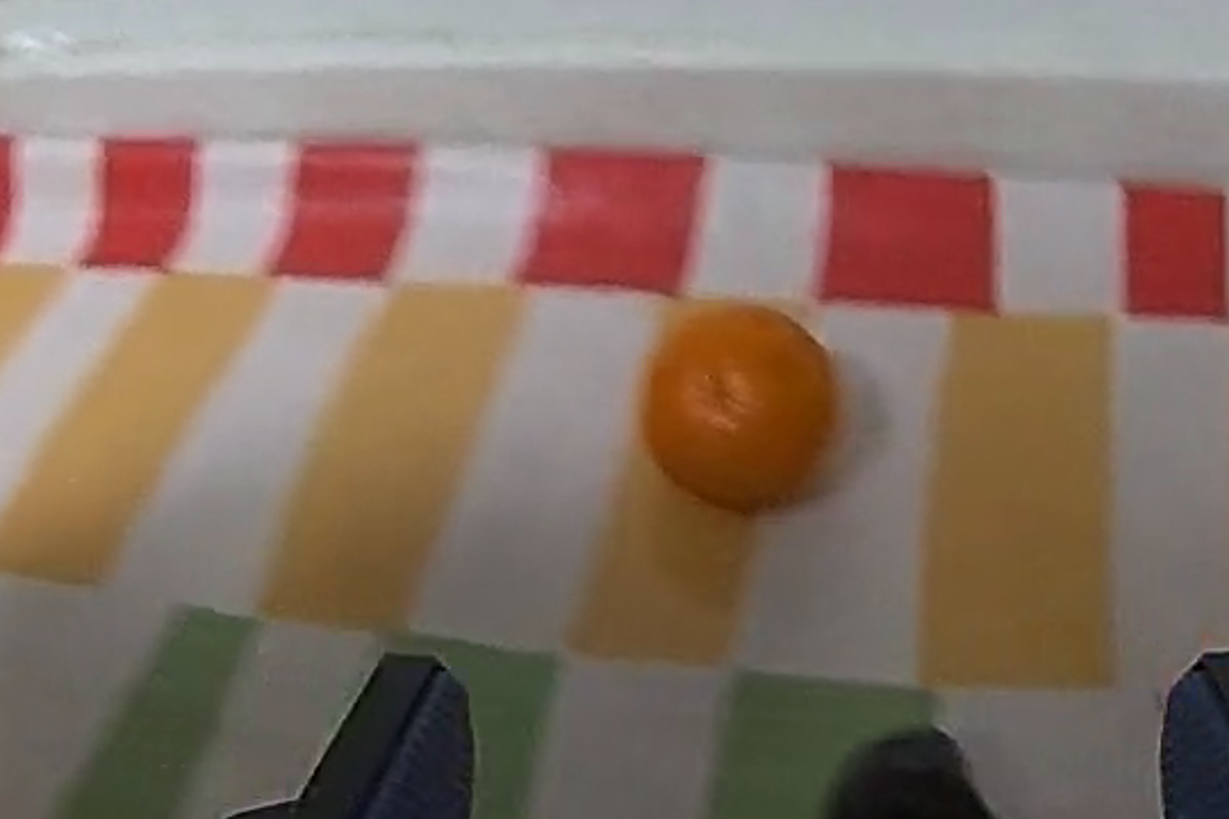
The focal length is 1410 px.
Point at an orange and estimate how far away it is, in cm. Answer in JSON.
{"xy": [740, 385], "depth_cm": 27.1}
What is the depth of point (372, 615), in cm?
26.4
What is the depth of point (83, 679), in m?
0.247
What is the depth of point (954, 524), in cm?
28.1
